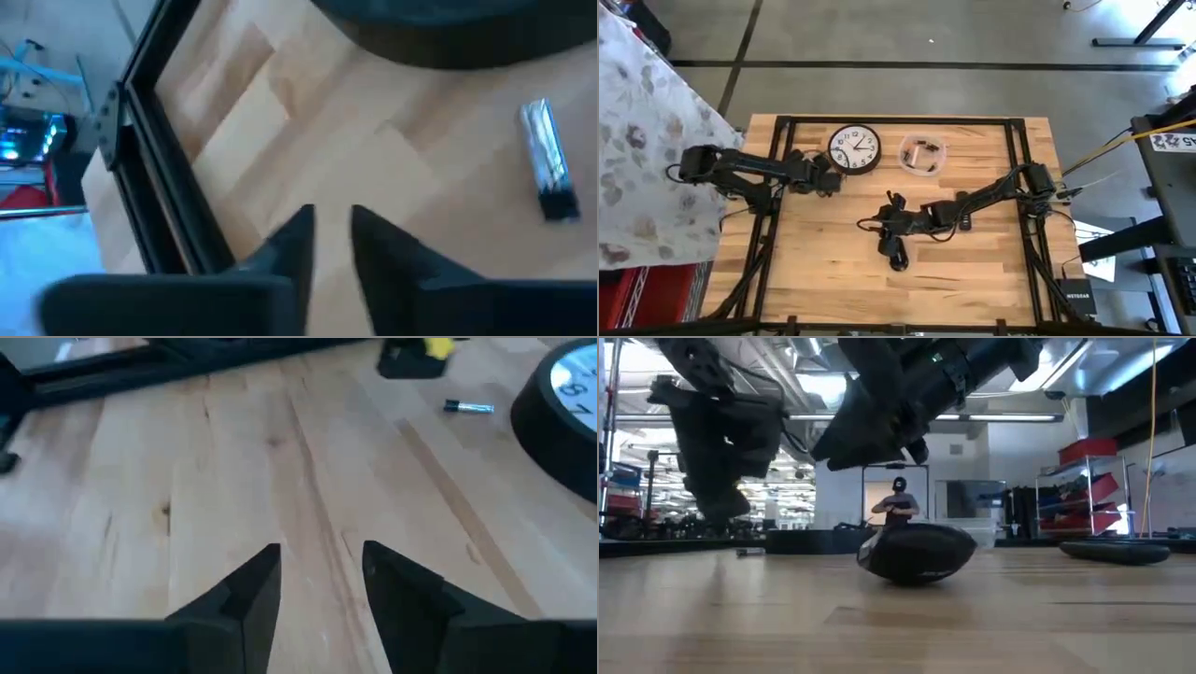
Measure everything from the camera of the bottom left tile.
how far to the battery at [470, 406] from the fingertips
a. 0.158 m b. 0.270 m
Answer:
b.
